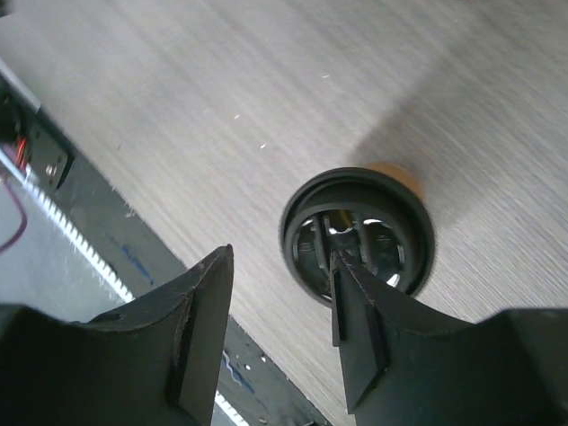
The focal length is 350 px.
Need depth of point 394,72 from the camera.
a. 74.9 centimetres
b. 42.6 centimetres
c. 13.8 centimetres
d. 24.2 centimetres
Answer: d
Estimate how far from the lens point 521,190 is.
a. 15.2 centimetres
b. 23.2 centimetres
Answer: b
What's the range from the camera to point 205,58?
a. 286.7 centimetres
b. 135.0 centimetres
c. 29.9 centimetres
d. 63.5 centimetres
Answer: c
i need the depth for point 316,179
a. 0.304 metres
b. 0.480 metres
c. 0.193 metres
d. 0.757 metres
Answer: c
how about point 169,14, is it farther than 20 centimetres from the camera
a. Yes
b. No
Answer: a
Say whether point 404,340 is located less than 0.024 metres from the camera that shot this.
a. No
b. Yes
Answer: a
